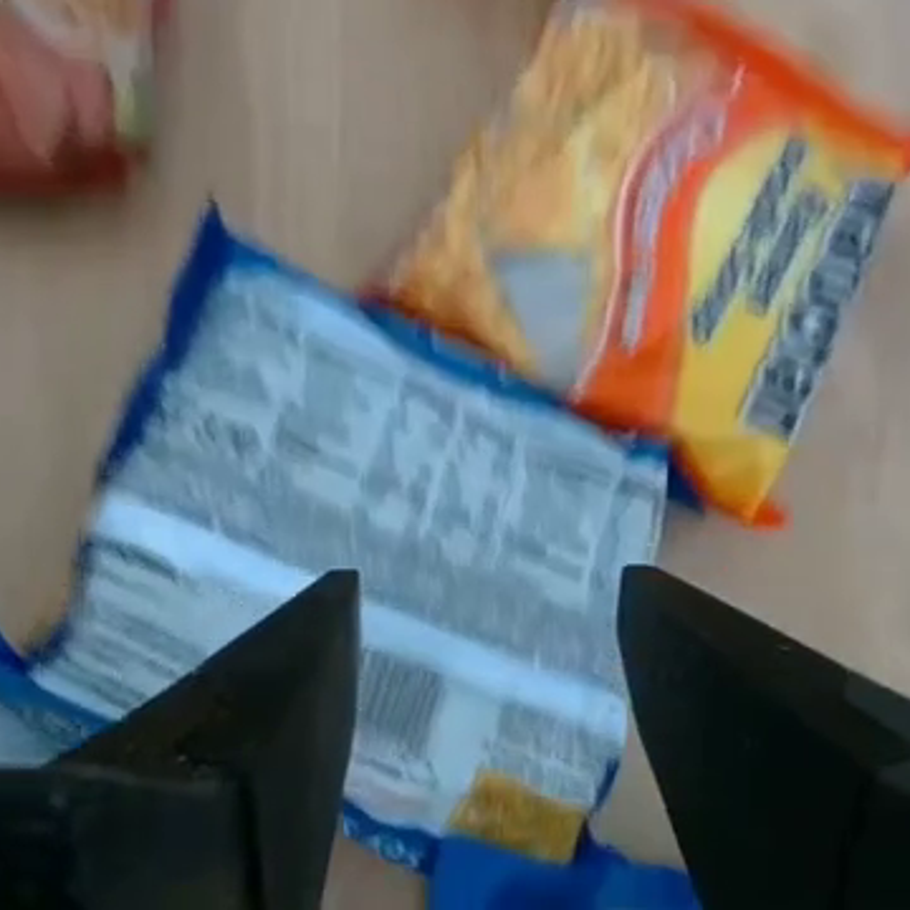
Left or right: where is the orange Maruchan noodle packet at column 638, row 254 relative to the jaws?
Options: left | right
right
How much farther forward along the tool axis is the orange Maruchan noodle packet at column 638, row 254 than the fingertips?
Options: 4.0 in | 8.1 in
4.0 in
